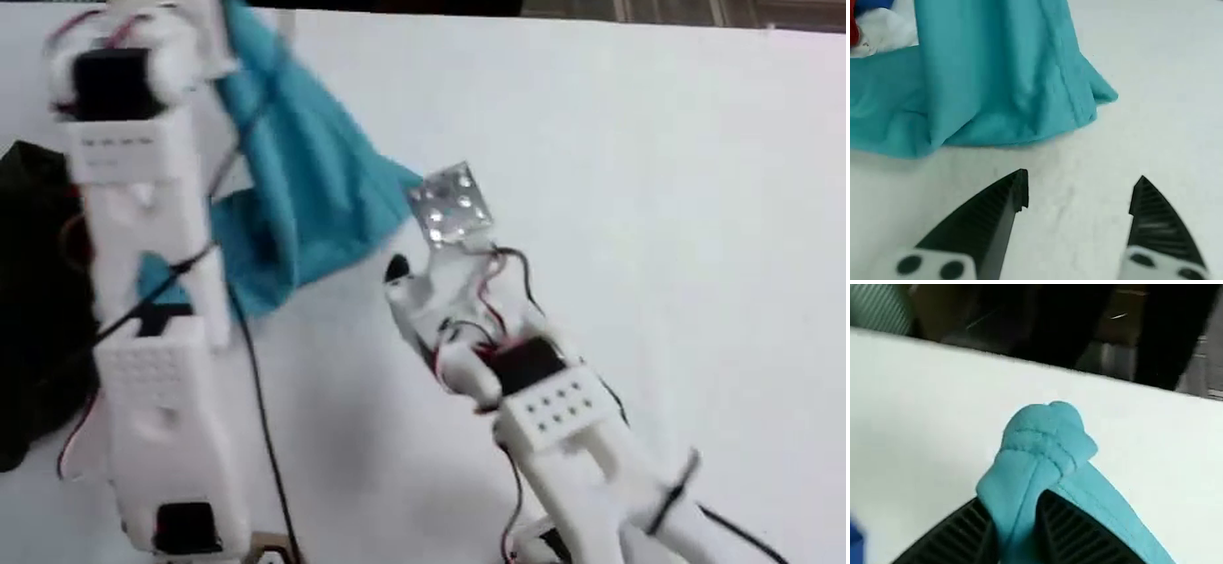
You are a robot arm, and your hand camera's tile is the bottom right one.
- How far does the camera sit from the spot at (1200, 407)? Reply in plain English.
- Estimated at 40.3 cm.
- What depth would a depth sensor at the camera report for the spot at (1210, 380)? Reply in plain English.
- Looks like 127.9 cm.
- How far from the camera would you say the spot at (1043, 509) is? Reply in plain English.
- Depth: 11.6 cm.
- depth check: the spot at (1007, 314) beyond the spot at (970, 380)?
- Yes
